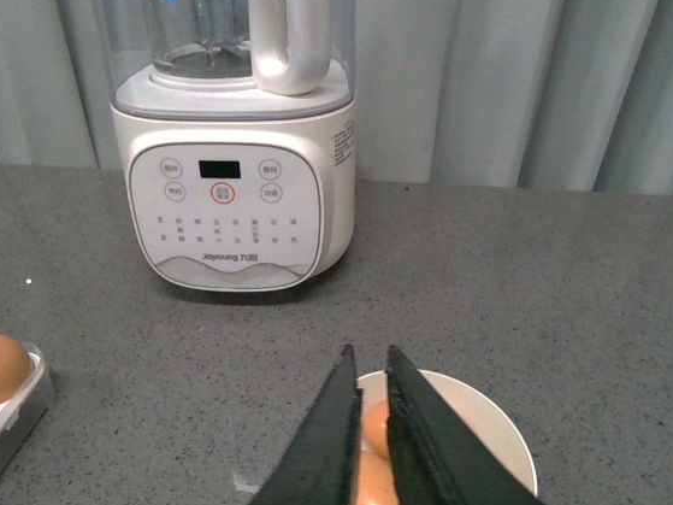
At what distance from the camera does pixel (436,222) appear? In metres, please. Digits only.
0.555

Does pixel (490,468) fall at a range of less than 0.04 meters from the camera? Yes or no?
No.

Quick one: depth of pixel (251,216)? In metres, please. Digits only.
0.364

Which lies at a shorter distance from the camera: pixel (532,485) or pixel (440,483)?
pixel (440,483)

Pixel (101,238) is how far from the camera? In metres, please. Digits only.
0.518

Find the depth of pixel (559,248). In metres, please. Digits only.
0.511

Please estimate how far pixel (532,485) lies from pixel (490,468). In metres, please. Digits only.
0.208

